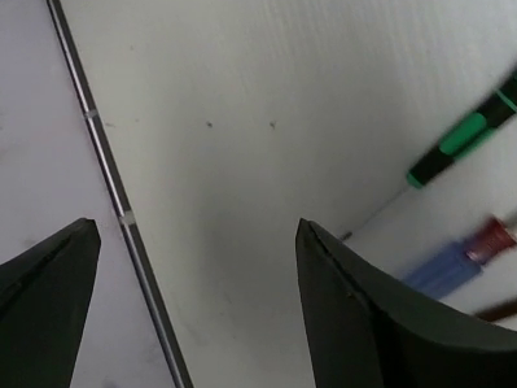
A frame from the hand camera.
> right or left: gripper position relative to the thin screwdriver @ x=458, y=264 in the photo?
Left
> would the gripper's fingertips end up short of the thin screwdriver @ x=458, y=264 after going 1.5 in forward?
No
